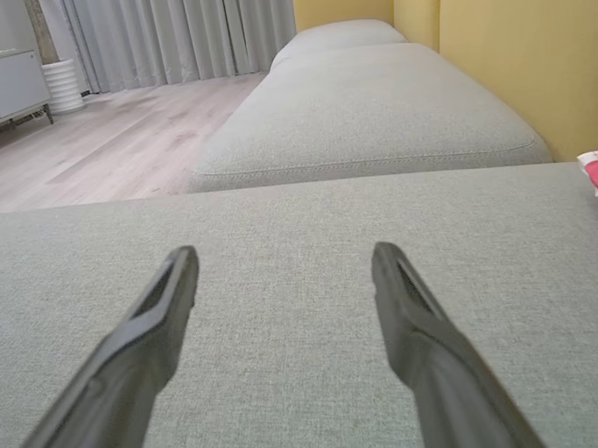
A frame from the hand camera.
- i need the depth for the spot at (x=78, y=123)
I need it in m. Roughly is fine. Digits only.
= 2.80
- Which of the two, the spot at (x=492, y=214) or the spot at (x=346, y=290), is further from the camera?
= spot at (x=492, y=214)
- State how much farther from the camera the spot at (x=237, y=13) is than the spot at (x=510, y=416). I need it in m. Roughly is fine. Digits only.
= 3.42
